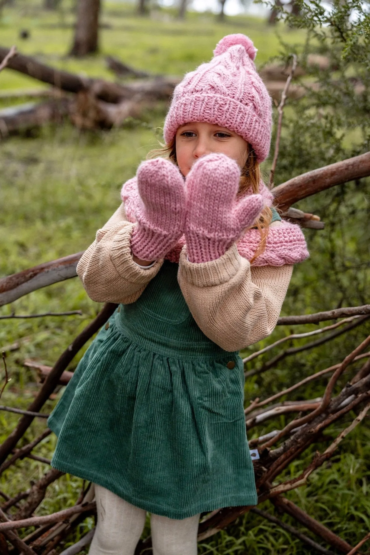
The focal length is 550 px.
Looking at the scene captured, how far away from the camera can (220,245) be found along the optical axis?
1.24m

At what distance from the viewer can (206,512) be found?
6.00 ft

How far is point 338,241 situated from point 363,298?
1.47m

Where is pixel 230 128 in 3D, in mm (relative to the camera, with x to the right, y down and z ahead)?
(120, -393, 1440)

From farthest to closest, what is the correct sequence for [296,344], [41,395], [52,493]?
[296,344] > [52,493] > [41,395]

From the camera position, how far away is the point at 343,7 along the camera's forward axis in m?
1.69

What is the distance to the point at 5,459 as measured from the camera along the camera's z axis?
6.15ft

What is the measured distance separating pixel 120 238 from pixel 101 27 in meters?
18.7

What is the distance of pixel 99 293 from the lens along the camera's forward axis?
1426 millimetres

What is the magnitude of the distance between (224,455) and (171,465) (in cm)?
15

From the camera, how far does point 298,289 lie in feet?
9.53

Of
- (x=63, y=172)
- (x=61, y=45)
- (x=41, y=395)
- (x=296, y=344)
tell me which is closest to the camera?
(x=41, y=395)

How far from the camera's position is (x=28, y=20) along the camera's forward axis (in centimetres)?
1820

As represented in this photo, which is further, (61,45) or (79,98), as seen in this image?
(61,45)

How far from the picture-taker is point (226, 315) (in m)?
1.29

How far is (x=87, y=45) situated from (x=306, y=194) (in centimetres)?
1248

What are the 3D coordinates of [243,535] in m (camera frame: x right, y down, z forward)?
(0.22, 0.96, 2.04)

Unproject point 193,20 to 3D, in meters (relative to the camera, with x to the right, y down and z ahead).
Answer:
(0.37, -11.59, 24.56)

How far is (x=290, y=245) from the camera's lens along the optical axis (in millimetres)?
1469

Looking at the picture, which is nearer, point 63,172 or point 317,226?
point 317,226

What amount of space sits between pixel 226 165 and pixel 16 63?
5.48 meters

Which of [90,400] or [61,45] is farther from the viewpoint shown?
[61,45]

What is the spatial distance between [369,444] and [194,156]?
161 cm
